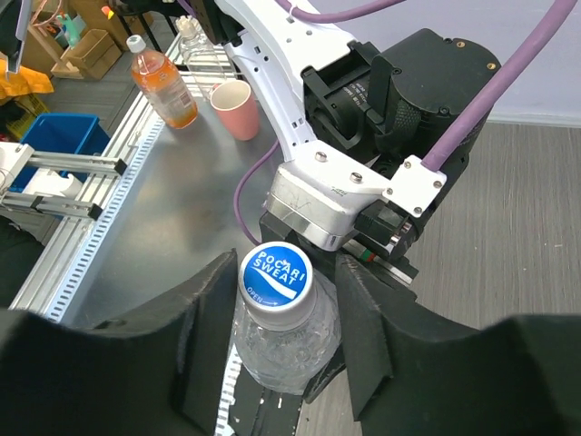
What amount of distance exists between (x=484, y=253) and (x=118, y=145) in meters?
0.798

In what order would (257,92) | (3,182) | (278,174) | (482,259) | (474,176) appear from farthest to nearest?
(3,182), (474,176), (482,259), (257,92), (278,174)

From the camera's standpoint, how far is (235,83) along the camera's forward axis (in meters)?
0.702

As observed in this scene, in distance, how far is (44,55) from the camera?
2.343 meters

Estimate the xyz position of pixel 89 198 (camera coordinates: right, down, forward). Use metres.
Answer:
(-0.444, -0.042, 0.775)

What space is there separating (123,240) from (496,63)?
2.291 ft

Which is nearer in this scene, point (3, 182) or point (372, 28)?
point (372, 28)

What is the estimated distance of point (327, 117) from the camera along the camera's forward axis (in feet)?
0.933

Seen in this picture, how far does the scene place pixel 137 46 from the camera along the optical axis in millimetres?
675

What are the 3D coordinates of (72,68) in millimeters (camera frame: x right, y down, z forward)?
(-1480, -1004, 2371)

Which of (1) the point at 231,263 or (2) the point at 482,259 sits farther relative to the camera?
(2) the point at 482,259

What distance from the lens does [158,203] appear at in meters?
0.734

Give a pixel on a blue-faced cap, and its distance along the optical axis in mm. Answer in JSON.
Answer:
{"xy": [274, 275], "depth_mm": 131}

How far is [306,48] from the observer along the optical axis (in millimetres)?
298

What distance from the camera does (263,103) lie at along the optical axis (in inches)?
18.74

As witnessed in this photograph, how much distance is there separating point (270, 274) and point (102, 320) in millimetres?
622

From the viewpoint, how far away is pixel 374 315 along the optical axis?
0.082m

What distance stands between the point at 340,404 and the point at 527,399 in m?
0.527
